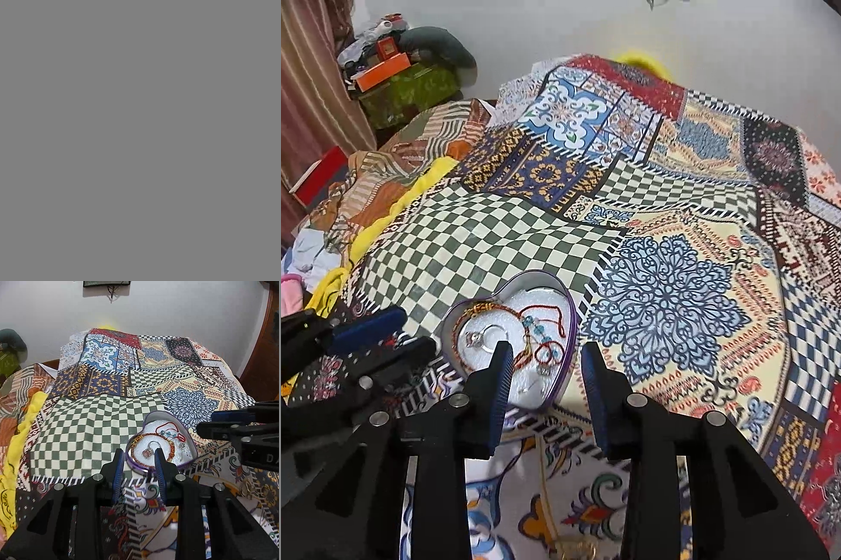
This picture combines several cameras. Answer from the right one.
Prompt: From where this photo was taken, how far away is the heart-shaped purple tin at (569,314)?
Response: around 18.2 centimetres

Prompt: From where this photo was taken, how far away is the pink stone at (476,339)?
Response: around 18.6 centimetres

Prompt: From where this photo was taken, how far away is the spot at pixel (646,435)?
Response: around 6.2 centimetres

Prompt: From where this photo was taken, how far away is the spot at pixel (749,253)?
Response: around 20.2 centimetres

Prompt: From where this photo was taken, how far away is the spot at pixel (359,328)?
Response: around 12.1 centimetres

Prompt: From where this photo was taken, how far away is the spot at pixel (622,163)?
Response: around 35.5 centimetres

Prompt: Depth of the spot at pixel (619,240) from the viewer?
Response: around 24.4 centimetres

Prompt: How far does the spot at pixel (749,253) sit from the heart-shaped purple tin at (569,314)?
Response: around 18.0 centimetres

